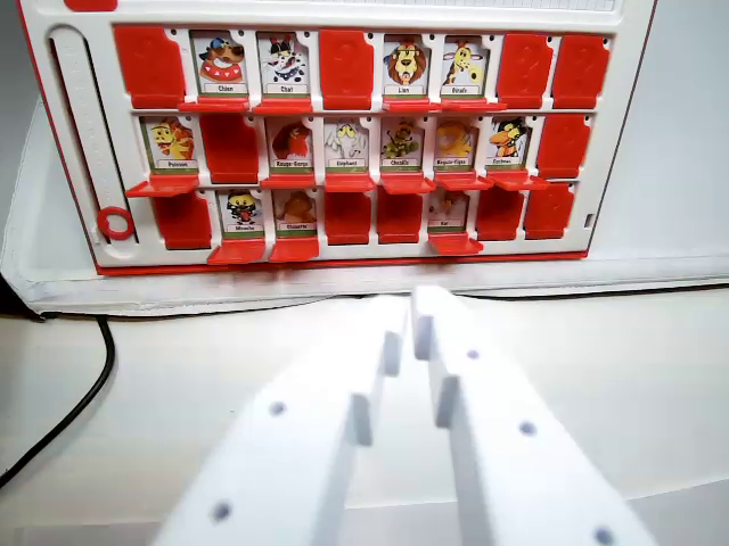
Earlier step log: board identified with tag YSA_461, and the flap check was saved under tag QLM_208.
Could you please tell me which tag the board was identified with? The board was identified with tag YSA_461.
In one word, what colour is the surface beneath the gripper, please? White
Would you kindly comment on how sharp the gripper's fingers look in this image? The gripper's fingers look blurry and out of focus.
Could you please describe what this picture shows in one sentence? A white gripper reaches toward a red and white game board with rows of flip-up cards showing cartoon animals, some of them hidden by closed red flaps.
Identify the one closer to the camera: pixel (221, 135) or the white table located at (638, 375). pixel (221, 135)
